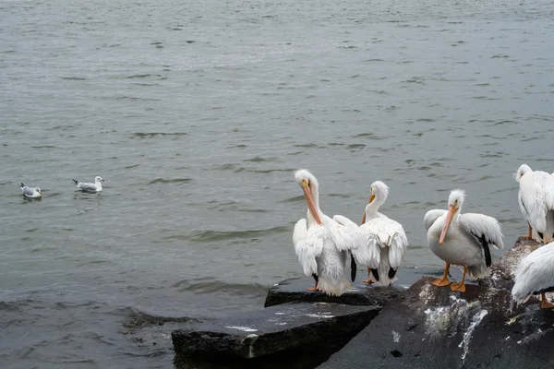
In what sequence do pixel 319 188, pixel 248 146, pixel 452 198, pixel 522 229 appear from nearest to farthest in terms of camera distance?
1. pixel 452 198
2. pixel 522 229
3. pixel 319 188
4. pixel 248 146

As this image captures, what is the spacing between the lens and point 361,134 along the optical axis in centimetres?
1505

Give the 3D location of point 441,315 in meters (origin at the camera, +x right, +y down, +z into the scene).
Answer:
(1.13, 0.90, 5.39)

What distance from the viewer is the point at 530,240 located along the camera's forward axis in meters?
7.09

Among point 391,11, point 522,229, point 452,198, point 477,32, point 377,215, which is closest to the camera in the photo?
point 452,198

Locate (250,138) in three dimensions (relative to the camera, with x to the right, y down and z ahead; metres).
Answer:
(-0.51, -0.89, 15.27)

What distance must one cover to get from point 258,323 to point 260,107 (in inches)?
468

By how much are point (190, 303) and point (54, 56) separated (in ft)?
52.7

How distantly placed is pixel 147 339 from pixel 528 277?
355 cm

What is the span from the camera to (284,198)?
12.1m

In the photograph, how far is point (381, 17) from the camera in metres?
29.0

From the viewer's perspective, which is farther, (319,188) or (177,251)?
(319,188)

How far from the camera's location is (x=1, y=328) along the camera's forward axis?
7.58 metres

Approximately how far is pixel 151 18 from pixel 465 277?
983 inches

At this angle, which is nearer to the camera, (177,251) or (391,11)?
(177,251)

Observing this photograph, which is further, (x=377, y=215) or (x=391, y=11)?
(x=391, y=11)

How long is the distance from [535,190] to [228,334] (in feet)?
10.6

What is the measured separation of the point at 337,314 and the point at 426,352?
2.74 ft

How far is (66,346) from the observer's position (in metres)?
7.16

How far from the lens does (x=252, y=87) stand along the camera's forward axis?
19000 millimetres

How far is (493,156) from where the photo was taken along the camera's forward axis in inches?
533

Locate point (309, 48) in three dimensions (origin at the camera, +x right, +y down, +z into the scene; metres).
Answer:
(0.97, -4.04, 23.23)

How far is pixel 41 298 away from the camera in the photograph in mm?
8352
